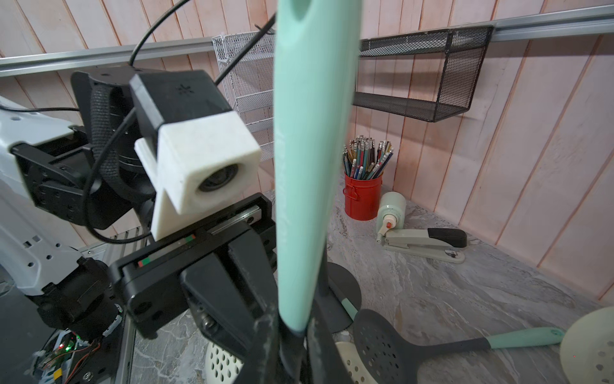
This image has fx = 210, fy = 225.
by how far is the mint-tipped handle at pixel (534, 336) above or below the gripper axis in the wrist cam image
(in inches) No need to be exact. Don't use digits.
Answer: nine inches down
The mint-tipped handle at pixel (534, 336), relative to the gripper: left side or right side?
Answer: right
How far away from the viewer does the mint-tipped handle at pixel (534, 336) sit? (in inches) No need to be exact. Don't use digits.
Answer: thirteen inches
